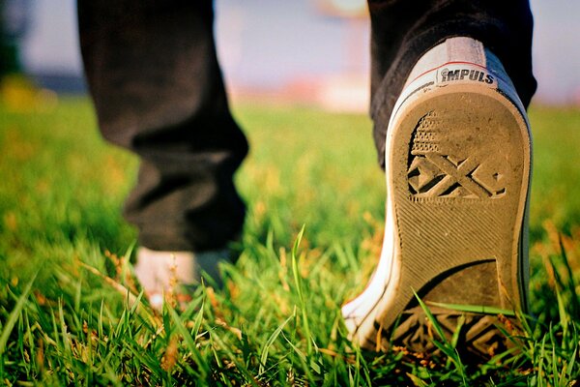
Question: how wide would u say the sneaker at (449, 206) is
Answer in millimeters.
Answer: 89 millimeters

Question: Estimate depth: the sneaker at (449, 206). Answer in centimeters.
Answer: 43 centimeters

